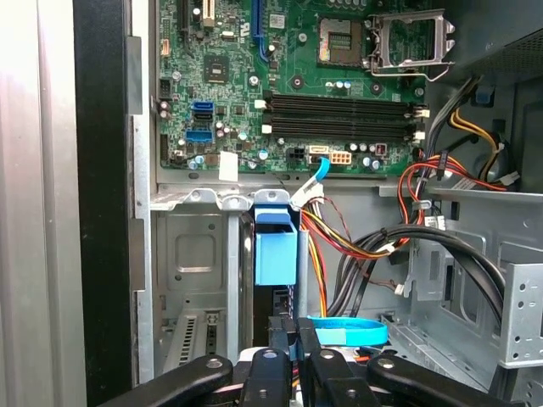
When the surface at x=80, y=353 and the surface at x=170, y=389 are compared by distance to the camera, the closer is the surface at x=170, y=389.
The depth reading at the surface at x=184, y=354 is 24 centimetres.
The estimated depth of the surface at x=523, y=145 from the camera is 34 centimetres.
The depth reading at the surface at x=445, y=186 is 31 centimetres.
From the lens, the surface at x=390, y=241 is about 29 centimetres away.
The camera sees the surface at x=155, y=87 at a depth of 28 centimetres.
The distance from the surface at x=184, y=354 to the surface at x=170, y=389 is 16 centimetres.
